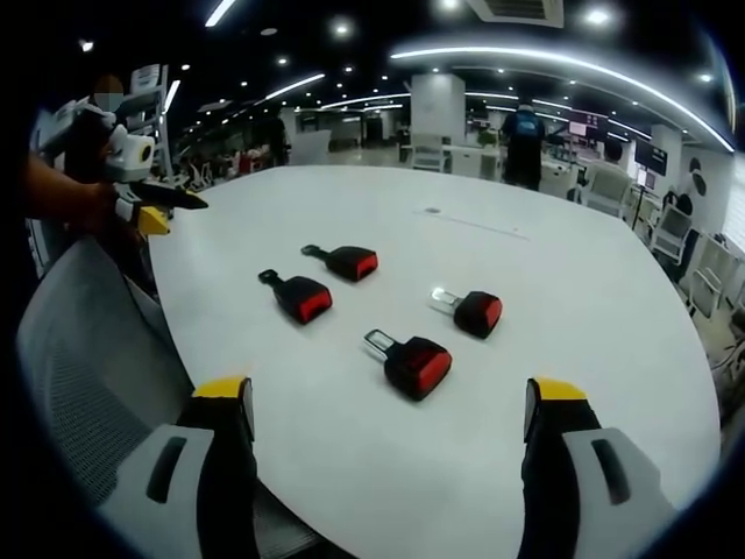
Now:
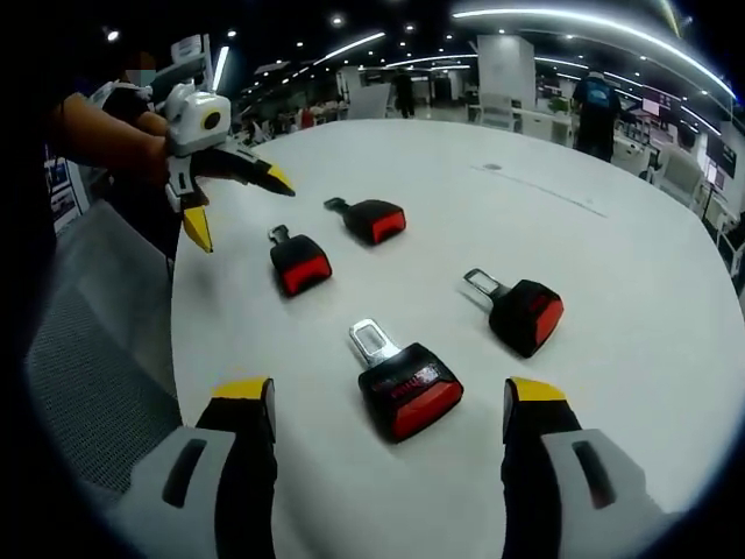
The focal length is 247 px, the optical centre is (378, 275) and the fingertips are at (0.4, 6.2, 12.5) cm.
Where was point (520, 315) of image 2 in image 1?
[474, 313]
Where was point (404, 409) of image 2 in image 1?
[422, 371]
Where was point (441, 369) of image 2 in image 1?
[438, 346]
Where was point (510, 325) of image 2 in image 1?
[469, 319]
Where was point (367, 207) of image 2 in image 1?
[345, 253]
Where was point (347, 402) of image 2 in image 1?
[374, 384]
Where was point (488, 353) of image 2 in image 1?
[458, 339]
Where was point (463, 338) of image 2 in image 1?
[440, 333]
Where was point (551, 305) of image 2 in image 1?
[493, 304]
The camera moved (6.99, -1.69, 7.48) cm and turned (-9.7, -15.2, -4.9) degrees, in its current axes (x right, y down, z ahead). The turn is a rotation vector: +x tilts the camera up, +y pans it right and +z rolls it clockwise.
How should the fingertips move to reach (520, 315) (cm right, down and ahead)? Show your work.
In image 1: (474, 313)
Lens distortion: too large to triangulate
Estimated depth: about 15.1 cm
Right of the camera: about 10.0 cm
Down from the camera: about 2.8 cm
Offset = (right, down, depth) - fingertips = (10.0, 2.8, 15.1) - (0.4, 6.2, 12.5) = (9.6, -3.4, 2.6) cm
Would the fingertips close on that exact spot? no
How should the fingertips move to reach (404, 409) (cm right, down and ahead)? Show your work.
In image 1: (422, 371)
Lens distortion: significant, but it mostly cancels in the depth
Without the rotation = (422, 371) rotated by (9.7, 15.2, 4.9) degrees = (483, 337)
Disparity in x = 483 - 404 = 79 px
Pixels from centre = 483 - 378 = 105 px
Depth = (focal length * move right - pixels from centre * move ahead) / disparity = (247 * 6.99 - 105 * 7.48) / 79 = (1726.53 - 785.4) / 79 = 941.13 / 79 = 11.9 cm
Right of the camera: about 1.4 cm
Down from the camera: about 7.2 cm
Offset = (right, down, depth) - fingertips = (1.4, 7.2, 11.9) - (0.4, 6.2, 12.5) = (1.0, 1.0, -0.6) cm
Would the fingertips close on that exact spot? maybe
